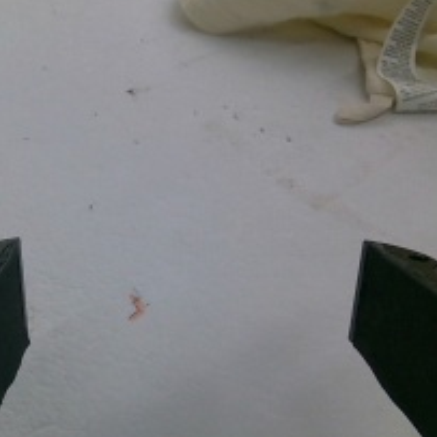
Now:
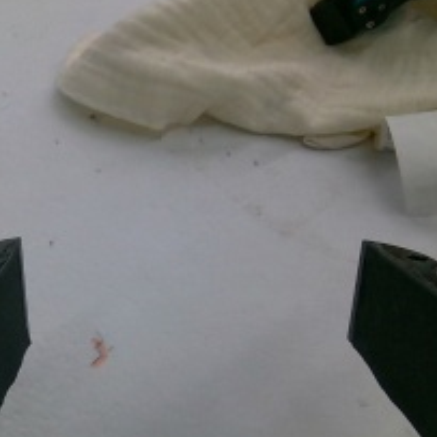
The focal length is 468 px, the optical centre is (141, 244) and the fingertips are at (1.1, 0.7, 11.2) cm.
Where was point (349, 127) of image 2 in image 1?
[382, 104]
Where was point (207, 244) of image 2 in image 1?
[240, 213]
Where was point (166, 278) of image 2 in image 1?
[200, 243]
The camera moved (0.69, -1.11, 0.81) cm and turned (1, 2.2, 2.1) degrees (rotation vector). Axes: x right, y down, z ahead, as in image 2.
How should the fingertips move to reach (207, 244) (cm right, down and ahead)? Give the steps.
Match in image 1: (240, 213)
Lens distortion: small
Corrected for the turn = (240, 213) rotated by (-1, -2.2, -2.1) degrees = (220, 218)
Shift in y = 218 - 244 = -26 px
Pixels from centre = 218 - 244 = -26 px
Depth = (focal length * move down - pixels from centre * move ahead) / shift = (468 * (-1.11) - (-26) * 0.81) / (-26) = (-519.48 - (-21.06)) / (-26) = -498.42 / (-26) = 19.2 cm
Right of the camera = (x - centre x) * depth / focal length = (207 - 141) * 19.2 / 468 = 2.7 cm
Down from the camera = (y - centre y) * depth / focal length = (244 - 244) * 19.2 / 468 = 0.0 cm
Offset = (right, down, depth) - fingertips = (2.7, 0.0, 19.2) - (1.1, 0.7, 11.2) = (1.6, -0.7, 8.0) cm
Is that point where the fingertips would close? no
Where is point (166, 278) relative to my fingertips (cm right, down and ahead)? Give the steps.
Match in image 1: (200, 243)
Lens distortion: small
Corrected for the turn = (200, 243) rotated by (-1, -2.2, -2.1) degrees = (182, 249)
Shift in y = 249 - 278 = -29 px
Pixels from centre = 249 - 244 = 5 px
Depth = (focal length * move down - pixels from centre * move ahead) / shift = (468 * (-1.11) - 5 * 0.81) / (-29) = (-519.48 - 4.05) / (-29) = -523.53 / (-29) = 18.1 cm
Right of the camera = (x - centre x) * depth / focal length = (166 - 141) * 18.1 / 468 = 1.0 cm
Down from the camera = (y - centre y) * depth / focal length = (278 - 244) * 18.1 / 468 = 1.3 cm
Offset = (right, down, depth) - fingertips = (1.0, 1.3, 18.1) - (1.1, 0.7, 11.2) = (-0.1, 0.6, 6.9) cm
Is that point where the fingertips would close? no
